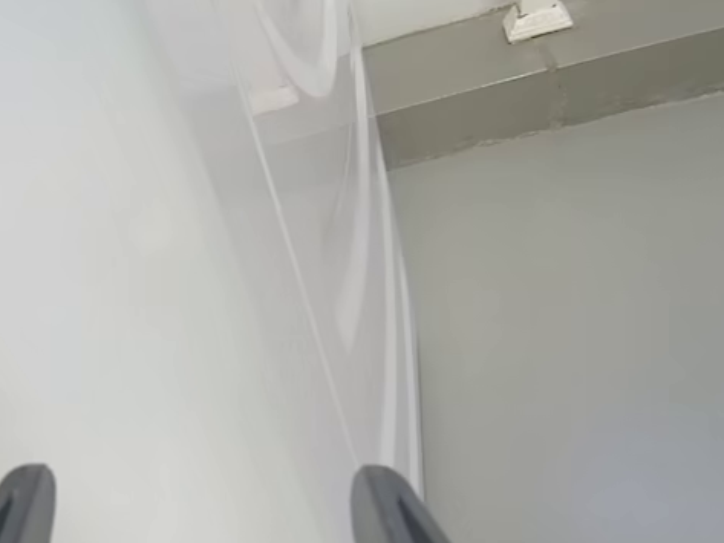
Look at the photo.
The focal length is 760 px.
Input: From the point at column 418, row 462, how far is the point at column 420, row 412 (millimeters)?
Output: 70
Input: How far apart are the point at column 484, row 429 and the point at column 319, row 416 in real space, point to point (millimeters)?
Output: 365
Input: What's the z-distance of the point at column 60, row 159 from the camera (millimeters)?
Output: 137
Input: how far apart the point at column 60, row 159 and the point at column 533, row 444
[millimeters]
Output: 446
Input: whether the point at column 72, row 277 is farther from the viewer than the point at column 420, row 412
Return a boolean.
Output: false
